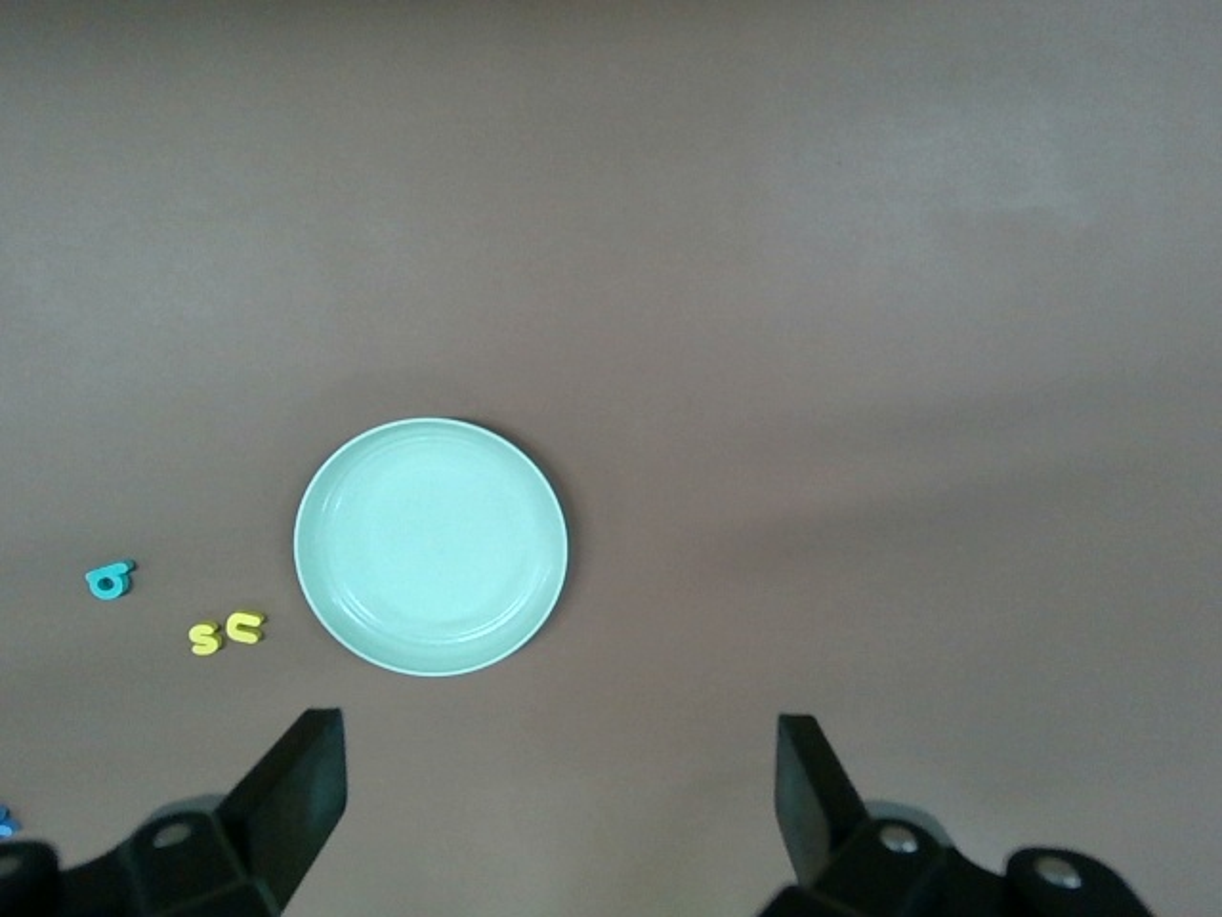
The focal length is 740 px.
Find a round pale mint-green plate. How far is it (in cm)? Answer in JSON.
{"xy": [430, 539], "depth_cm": 56.3}
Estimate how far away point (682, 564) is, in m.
0.584
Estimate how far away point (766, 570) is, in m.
0.589
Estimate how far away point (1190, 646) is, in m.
0.625
